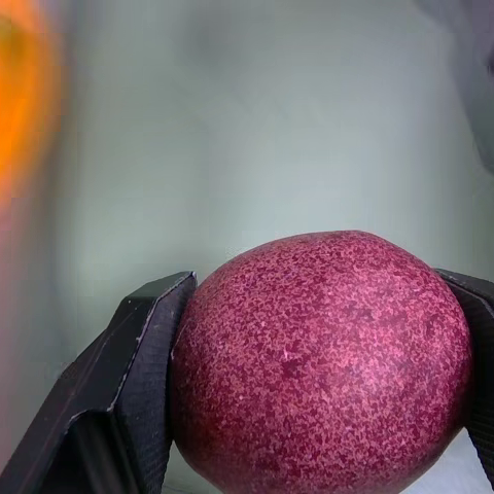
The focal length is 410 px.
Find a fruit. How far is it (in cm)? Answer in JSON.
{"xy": [321, 360], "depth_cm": 6.3}
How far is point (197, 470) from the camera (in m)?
0.072
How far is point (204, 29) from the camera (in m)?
0.162
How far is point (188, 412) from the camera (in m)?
0.068
